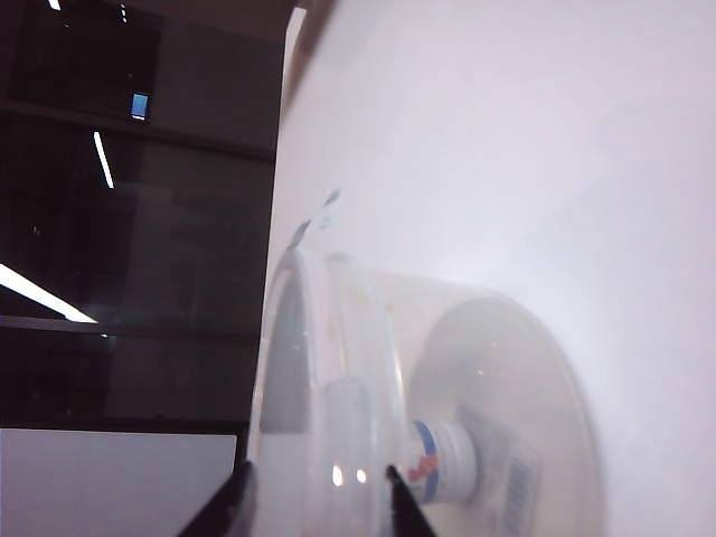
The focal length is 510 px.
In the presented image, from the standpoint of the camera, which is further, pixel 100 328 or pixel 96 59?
pixel 96 59

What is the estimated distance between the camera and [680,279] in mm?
131

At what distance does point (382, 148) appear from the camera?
36.9 cm

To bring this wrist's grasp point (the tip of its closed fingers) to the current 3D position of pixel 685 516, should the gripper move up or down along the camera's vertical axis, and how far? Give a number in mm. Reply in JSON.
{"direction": "down", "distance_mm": 24}

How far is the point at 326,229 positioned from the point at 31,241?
2.450 metres

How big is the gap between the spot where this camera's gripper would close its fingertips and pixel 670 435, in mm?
93

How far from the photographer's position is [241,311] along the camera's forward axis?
103.29 inches

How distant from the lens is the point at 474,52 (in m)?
0.252

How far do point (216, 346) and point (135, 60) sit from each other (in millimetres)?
1567

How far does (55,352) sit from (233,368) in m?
0.795

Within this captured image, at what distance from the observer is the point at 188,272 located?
257.6cm

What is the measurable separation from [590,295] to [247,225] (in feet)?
8.744

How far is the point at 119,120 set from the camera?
2.618 m

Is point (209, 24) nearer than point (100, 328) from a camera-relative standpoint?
Yes

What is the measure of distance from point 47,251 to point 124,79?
971 mm

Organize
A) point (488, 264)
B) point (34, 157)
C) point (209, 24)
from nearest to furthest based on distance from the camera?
point (488, 264) < point (209, 24) < point (34, 157)

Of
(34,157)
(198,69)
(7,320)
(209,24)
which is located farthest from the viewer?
(198,69)

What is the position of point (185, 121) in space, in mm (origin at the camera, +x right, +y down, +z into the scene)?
(-955, -776, 2722)

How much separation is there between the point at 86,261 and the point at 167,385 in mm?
711

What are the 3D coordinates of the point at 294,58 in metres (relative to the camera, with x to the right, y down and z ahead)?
(-0.110, -0.328, 0.804)

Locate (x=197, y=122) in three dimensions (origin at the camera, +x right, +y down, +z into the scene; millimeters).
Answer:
(-896, -776, 2741)

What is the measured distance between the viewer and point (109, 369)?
7.835 ft

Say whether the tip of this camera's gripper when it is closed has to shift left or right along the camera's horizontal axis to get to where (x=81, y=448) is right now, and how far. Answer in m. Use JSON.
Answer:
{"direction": "left", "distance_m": 0.697}

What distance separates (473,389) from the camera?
0.712 ft

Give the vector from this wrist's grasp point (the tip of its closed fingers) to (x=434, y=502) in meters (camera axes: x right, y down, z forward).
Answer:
(0.039, 0.064, 0.125)

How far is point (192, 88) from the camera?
2765 mm

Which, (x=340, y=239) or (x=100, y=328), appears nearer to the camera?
(x=340, y=239)
